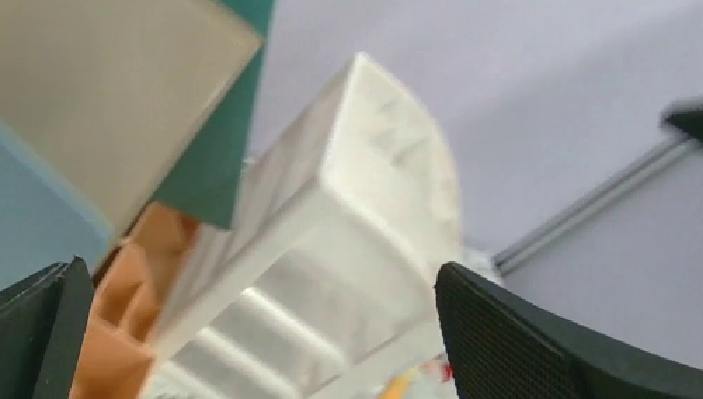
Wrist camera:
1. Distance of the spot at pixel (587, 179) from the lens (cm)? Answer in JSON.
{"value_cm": 103.9}
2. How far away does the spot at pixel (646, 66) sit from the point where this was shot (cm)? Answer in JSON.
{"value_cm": 87.1}
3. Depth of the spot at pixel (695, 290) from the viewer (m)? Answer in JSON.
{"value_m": 0.939}
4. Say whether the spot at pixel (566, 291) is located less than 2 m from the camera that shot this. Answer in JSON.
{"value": true}
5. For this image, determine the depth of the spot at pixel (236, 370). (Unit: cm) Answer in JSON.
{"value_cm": 51.5}
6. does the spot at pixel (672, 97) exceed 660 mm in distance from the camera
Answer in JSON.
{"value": true}
